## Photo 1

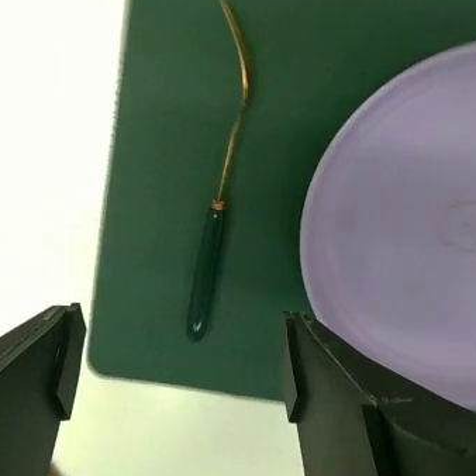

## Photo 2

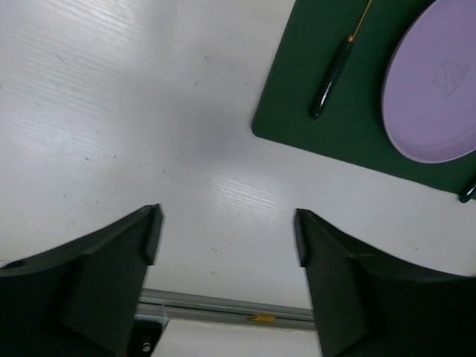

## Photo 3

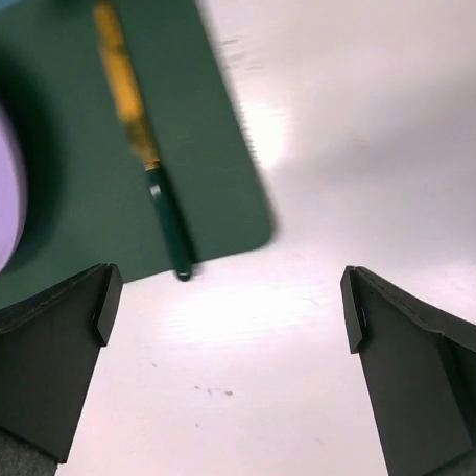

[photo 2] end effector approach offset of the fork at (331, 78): 19.7 cm.
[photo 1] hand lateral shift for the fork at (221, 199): Right: 1.7 cm.
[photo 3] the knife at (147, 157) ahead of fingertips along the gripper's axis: 12.9 cm.
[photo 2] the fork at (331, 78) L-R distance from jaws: Right: 10.2 cm.
